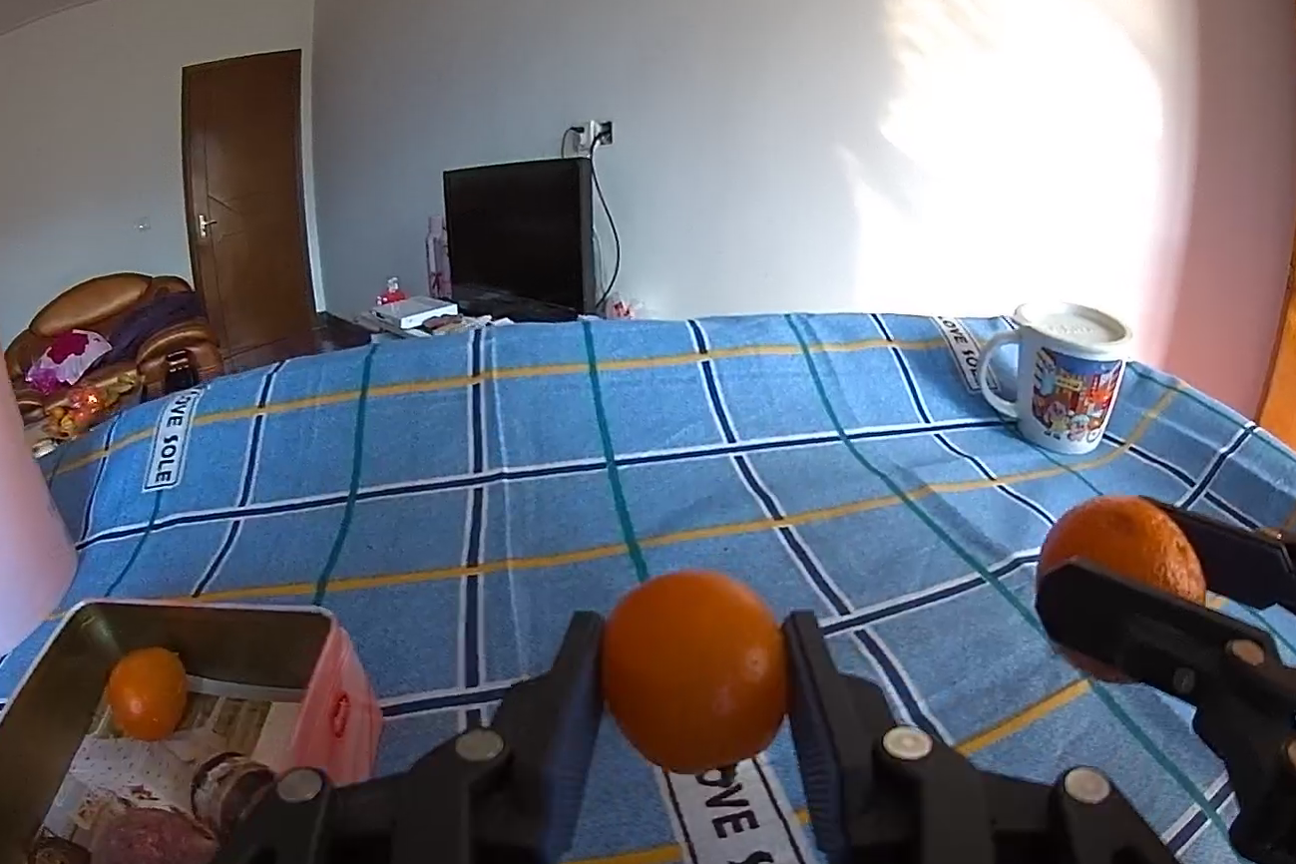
To make 'the smooth round orange at (690, 658) is ___ the camera than the television at (519, 222)' true, which would you put in the blank, farther from or closer to?
closer to
After mirroring the image top-to-bottom, which would appear higher, the smooth round orange at (690, 658) or the television at (519, 222)?
the smooth round orange
Suppose the wrist-camera picture is spun 180 degrees. Of the printed mug at (1073, 348) or the smooth round orange at (690, 658), which ends up closer to the image's top?
the smooth round orange
Which image half, right or left, should the arm drop a lid in so it shares a side with the printed mug at (1073, 348)?
right
If someone at the camera is told to take the leftmost of the two, which do they pick, the television at (519, 222) or the printed mug at (1073, 348)?
the television
